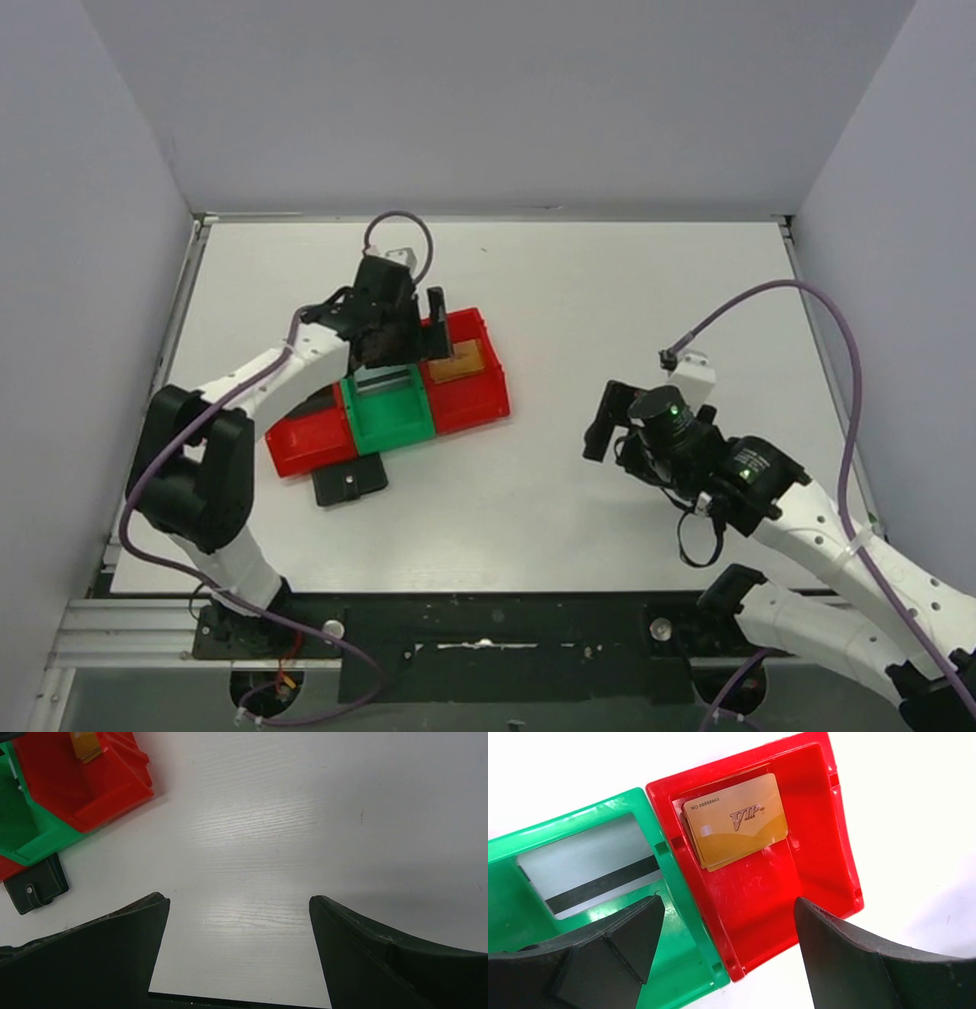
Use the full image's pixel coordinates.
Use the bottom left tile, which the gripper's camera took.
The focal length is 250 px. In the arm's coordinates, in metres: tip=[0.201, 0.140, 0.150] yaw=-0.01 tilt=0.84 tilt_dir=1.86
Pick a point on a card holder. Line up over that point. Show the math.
Card holder: at (35, 885)
Going straight down, the gripper lands at: (278, 876)
Gap right in the picture ≈ -0.370 m
Gap up in the picture ≈ -0.028 m
Picture right, in the arm's axes = (cos(yaw), sin(yaw)) = (cos(-0.01), sin(-0.01)) = (1.000, -0.010)
Picture up, in the arm's axes = (-sin(yaw), cos(yaw)) = (0.010, 1.000)
Move = gap right * picture right + gap up * picture up = -0.370 * (1.000, -0.010) + (-0.028) * (0.010, 1.000) = (-0.370, -0.024) m
Goal = tip + move = (0.201, 0.140) + (-0.370, -0.024) = (-0.169, 0.116) m
Length of the move = sqrt((-0.370)^2 + (-0.024)^2) = 0.371 m
Lined up before moving (within 0.02 m)? 0.371 >= 0.02, so no
